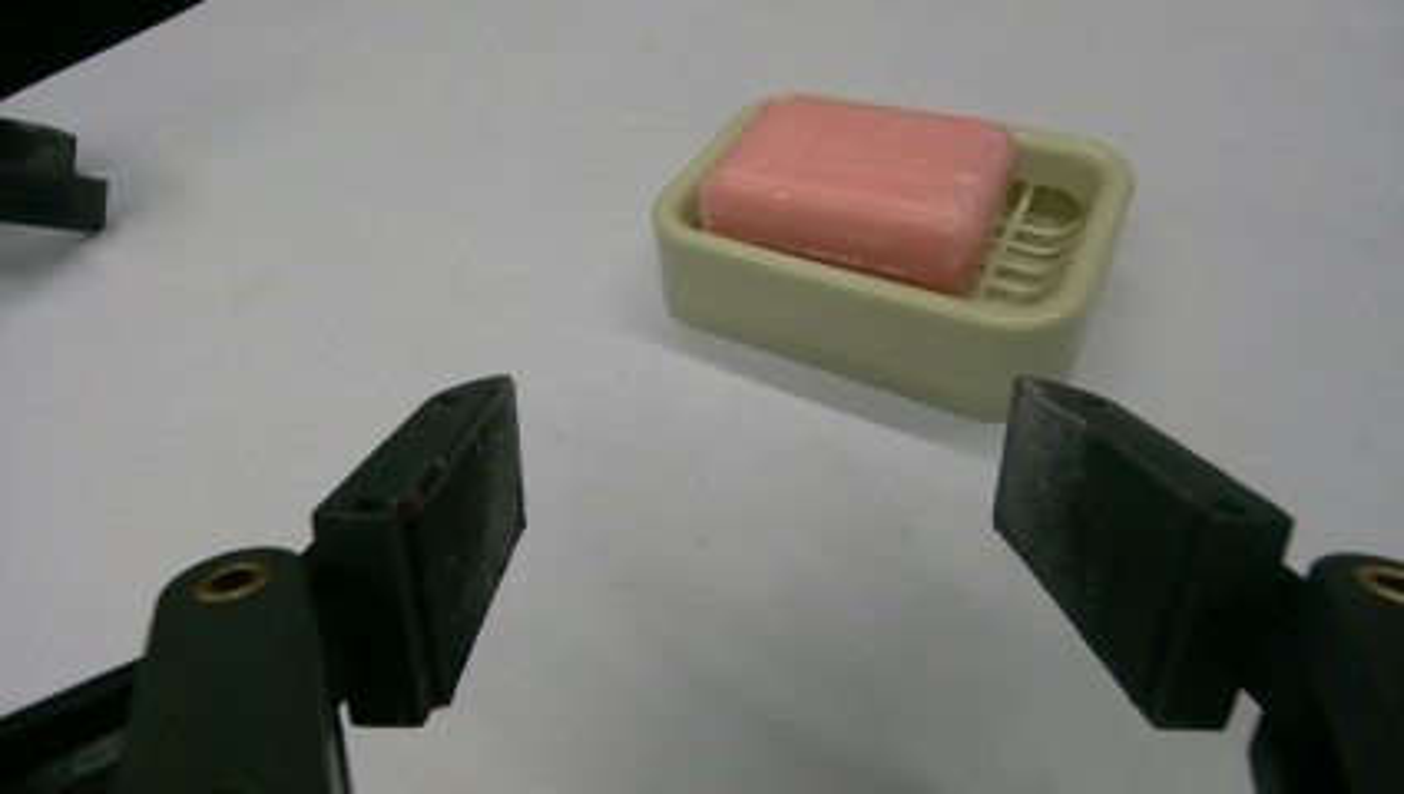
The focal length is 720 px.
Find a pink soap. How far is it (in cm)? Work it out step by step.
Location: (855, 186)
Edges: (731, 149), (997, 215)
Span in pixels = √((997 − 731)² + (215 − 149)²) = 274 px
Real span ≈ 7.4 cm
Depth = focal length × real span ÷ span in pixels = 720 × 7.4 ÷ 274 = 19.4 cm
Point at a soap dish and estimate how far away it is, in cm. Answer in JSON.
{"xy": [932, 345], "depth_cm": 17.9}
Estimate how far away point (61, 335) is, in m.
0.27
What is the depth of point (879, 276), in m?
0.19
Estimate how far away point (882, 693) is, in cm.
14.9
